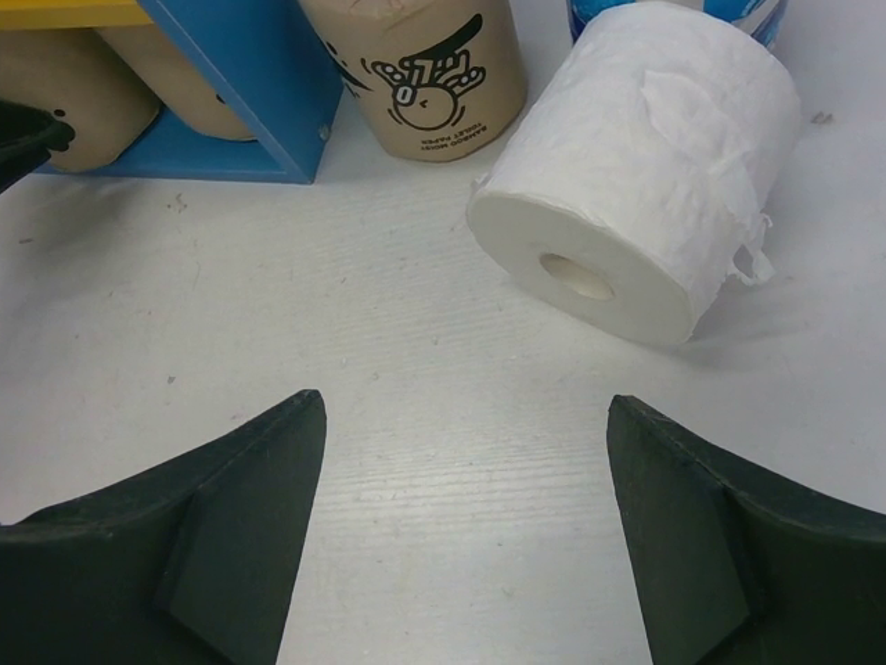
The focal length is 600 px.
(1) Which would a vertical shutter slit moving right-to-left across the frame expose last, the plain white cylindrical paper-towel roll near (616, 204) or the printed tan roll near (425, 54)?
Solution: the printed tan roll
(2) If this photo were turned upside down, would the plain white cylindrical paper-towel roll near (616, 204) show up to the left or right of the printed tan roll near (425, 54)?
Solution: left
